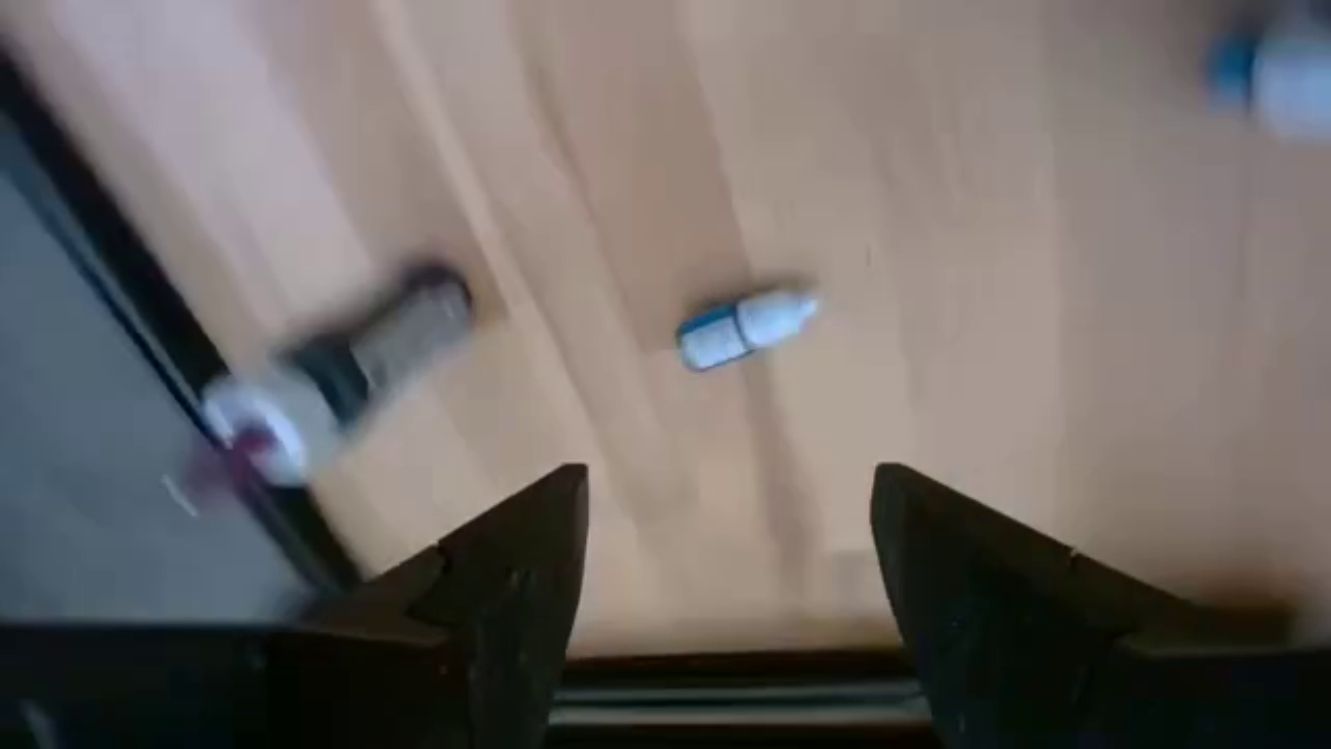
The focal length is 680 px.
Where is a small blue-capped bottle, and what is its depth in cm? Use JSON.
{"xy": [747, 327], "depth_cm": 22.1}
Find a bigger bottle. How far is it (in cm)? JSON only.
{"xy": [344, 379], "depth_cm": 19.4}
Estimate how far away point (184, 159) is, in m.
0.25
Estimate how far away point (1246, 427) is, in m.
0.22
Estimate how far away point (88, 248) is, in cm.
26.7
